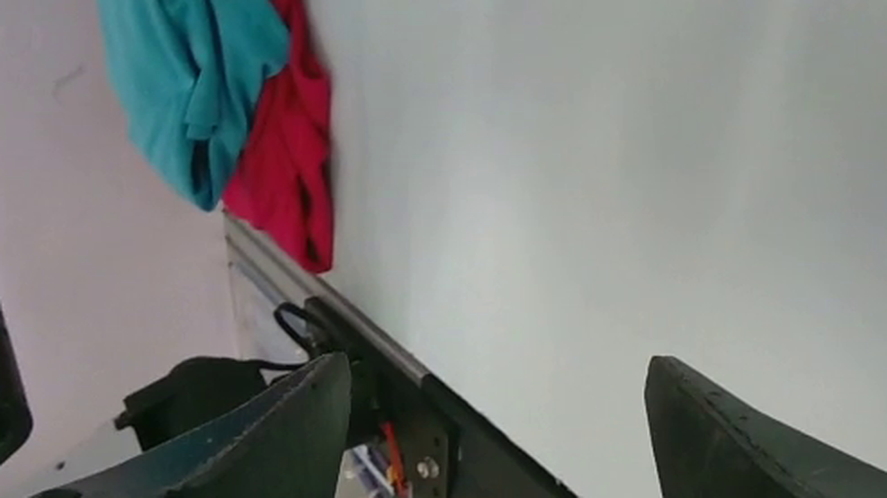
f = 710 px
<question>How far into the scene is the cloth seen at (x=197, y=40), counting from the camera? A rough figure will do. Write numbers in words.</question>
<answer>Forty-three centimetres.</answer>
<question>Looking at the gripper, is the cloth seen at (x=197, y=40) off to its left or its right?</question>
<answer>Left.</answer>
